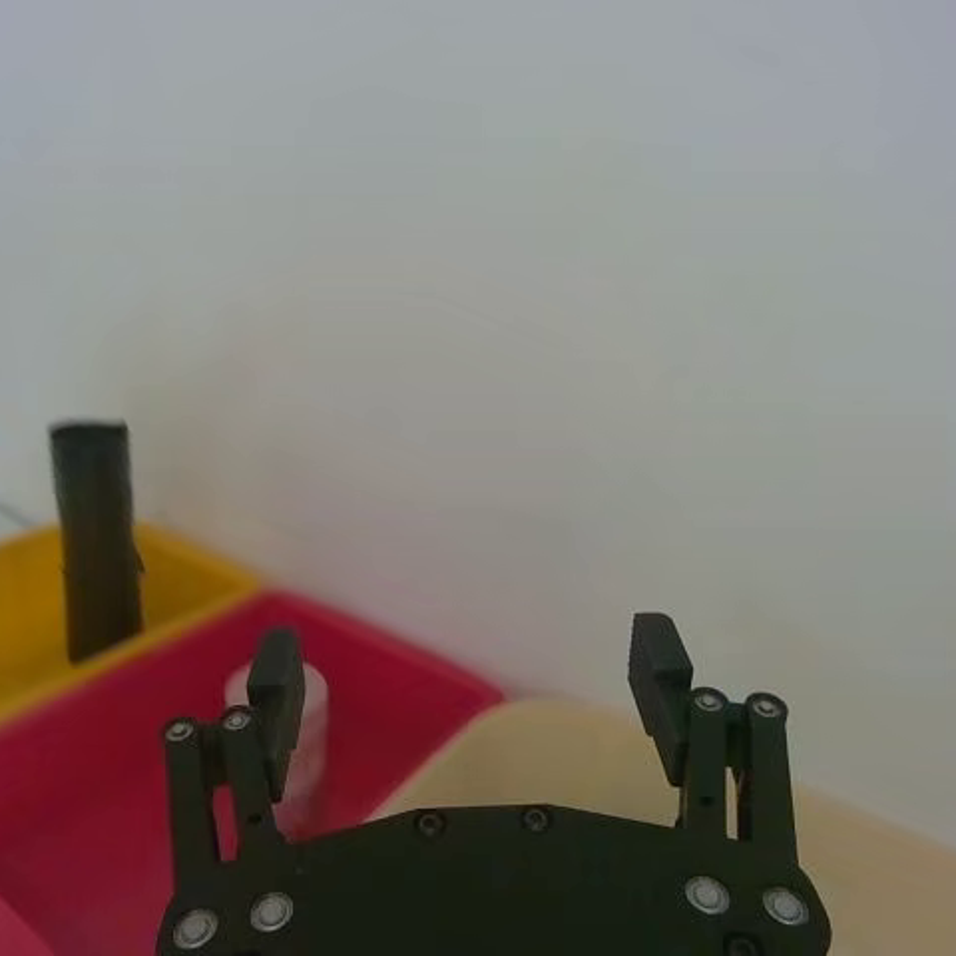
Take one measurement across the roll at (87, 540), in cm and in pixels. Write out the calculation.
True span ≈ 3.9 cm
Endpoints: (62, 542), (131, 537)
Span in the image = √((131 - 62)² + (542 - 537)²) = 69 px
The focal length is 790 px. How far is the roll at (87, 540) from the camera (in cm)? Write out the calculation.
Distance from the camera = focal length × true span / span in the image = 790 × 3.9 / 69 = 44.7 cm
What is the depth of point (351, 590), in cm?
49.3
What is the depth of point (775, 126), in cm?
29.4
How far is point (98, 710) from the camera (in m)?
0.40
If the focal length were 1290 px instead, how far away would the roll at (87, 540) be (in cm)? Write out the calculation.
Distance from the camera = focal length × true span / span in the image = 1290 × 3.9 / 69 = 72.9 cm
